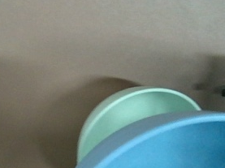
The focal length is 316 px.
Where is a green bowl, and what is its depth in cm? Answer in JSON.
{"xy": [130, 106], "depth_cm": 32.7}
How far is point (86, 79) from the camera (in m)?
0.32
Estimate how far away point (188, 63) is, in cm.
33.6
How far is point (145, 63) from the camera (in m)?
0.33
